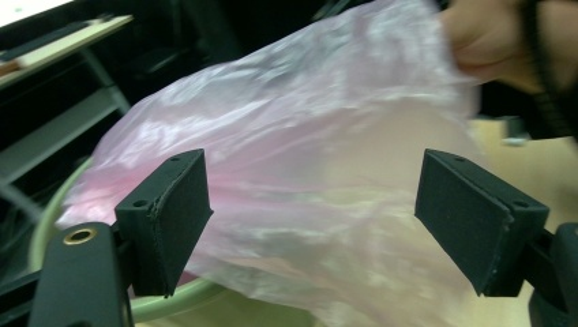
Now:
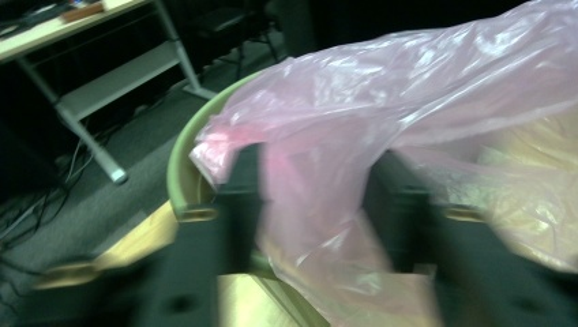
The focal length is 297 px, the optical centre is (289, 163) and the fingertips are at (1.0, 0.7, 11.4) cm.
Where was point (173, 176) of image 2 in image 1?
[37, 245]
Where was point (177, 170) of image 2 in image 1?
[42, 240]
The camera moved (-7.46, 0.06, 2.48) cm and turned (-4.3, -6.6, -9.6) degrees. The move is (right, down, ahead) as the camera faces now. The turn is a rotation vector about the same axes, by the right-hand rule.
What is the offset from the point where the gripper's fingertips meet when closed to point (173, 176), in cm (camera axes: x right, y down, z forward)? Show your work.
In image 1: (37, 245)
Lens distortion: small
Corrected for the turn = (37, 245) rotated by (4.3, 6.6, 9.6) degrees = (86, 180)
Parallax in x = 86 - 173 = -87 px
Pixels from centre = 86 - 289 = -203 px
Depth = (focal length · move right - pixels from centre · move ahead) / parallax = (297 · (-7.46) - (-203) · 2.48) / (-87) = (-2215.62 - (-503.44)) / (-87) = -1712.18 / (-87) = 19.7 cm
Right of the camera = (x - centre x) · depth / focal length = (173 - 289) · 19.7 / 297 = -7.7 cm
Down from the camera = (y - centre y) · depth / focal length = (176 - 163) · 19.7 / 297 = 0.9 cm
Offset = (right, down, depth) - fingertips = (-7.7, 0.9, 19.7) - (1.0, 0.7, 11.4) = (-8.7, 0.2, 8.3) cm
If I closed now, would that point be between the fingertips? no
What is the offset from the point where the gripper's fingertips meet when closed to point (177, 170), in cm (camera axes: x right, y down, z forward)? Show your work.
In image 1: (42, 240)
Lens distortion: small
Corrected for the turn = (42, 240) rotated by (4.3, 6.6, 9.6) degrees = (91, 176)
Parallax in x = 91 - 177 = -86 px
Pixels from centre = 91 - 289 = -198 px
Depth = (focal length · move right - pixels from centre · move ahead) / parallax = (297 · (-7.46) - (-198) · 2.48) / (-86) = (-2215.62 - (-491.04)) / (-86) = -1724.58 / (-86) = 20.1 cm
Right of the camera = (x - centre x) · depth / focal length = (177 - 289) · 20.1 / 297 = -7.6 cm
Down from the camera = (y - centre y) · depth / focal length = (170 - 163) · 20.1 / 297 = 0.5 cm
Offset = (right, down, depth) - fingertips = (-7.6, 0.5, 20.1) - (1.0, 0.7, 11.4) = (-8.6, -0.2, 8.7) cm
If I closed now, would that point be between the fingertips? no
